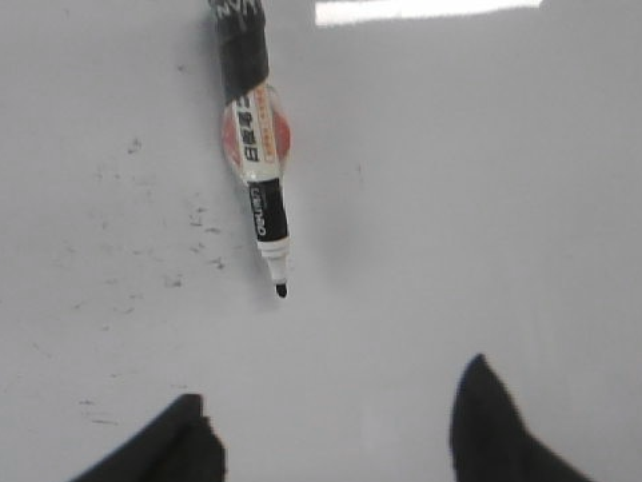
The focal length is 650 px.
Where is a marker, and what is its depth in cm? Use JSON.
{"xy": [255, 134], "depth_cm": 27.1}
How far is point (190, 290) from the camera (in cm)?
32.0
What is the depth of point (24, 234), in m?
0.303
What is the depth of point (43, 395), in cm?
33.3
